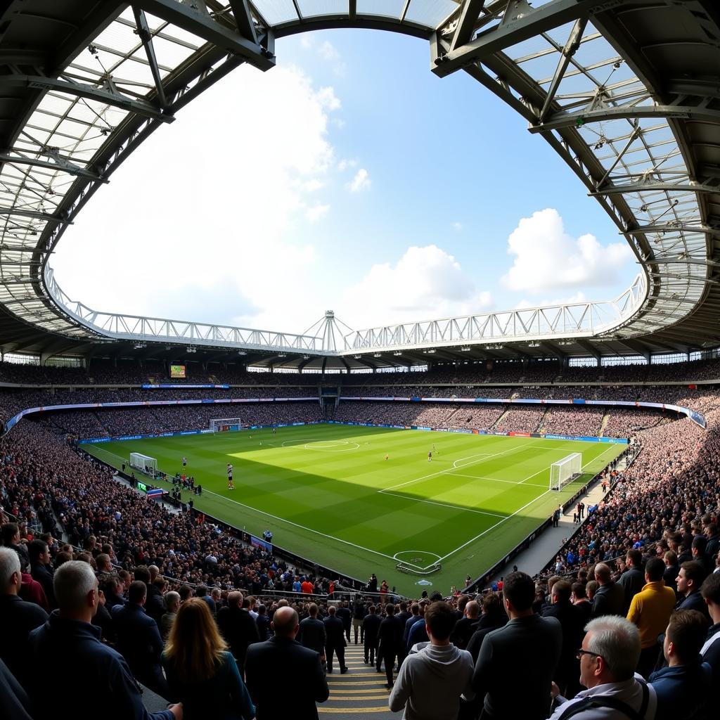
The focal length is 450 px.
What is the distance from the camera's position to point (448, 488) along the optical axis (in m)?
33.8

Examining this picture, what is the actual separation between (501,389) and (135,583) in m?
71.4

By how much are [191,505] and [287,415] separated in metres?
50.2

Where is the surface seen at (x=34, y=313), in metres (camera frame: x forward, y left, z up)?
(35.25, 25.36, 3.64)

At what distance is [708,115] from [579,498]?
26.8 meters

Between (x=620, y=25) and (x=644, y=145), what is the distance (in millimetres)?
6474

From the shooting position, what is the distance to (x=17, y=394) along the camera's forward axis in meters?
49.9

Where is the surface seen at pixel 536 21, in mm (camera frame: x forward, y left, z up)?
(6914, -2699, 5167)

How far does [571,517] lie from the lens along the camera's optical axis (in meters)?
26.8

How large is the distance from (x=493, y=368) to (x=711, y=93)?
68.3 metres

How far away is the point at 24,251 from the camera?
20.1 m

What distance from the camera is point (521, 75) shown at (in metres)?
10.3

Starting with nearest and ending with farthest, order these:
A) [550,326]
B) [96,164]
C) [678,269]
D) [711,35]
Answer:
[711,35] < [96,164] < [678,269] < [550,326]

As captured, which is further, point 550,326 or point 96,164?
point 550,326

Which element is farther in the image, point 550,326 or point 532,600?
point 550,326

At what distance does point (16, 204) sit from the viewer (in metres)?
18.0

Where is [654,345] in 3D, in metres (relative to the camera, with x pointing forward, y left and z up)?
(54.56, -35.53, 1.74)

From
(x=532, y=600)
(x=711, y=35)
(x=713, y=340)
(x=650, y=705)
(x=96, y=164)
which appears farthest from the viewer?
(x=713, y=340)

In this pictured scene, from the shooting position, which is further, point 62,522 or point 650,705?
point 62,522

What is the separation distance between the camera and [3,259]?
2233 centimetres

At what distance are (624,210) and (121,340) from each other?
53.4 meters

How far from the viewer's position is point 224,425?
217 ft

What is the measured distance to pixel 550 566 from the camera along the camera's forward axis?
19.8 meters
